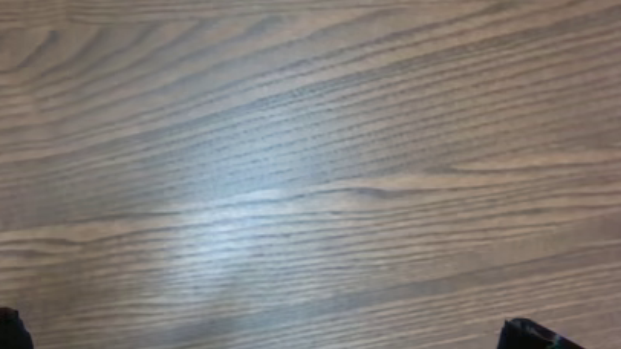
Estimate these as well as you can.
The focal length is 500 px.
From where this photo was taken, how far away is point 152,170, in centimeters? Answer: 30.2 cm
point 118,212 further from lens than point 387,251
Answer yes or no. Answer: No
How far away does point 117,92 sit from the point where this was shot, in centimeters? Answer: 30.2 cm
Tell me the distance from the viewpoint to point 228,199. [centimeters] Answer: 31.2 cm
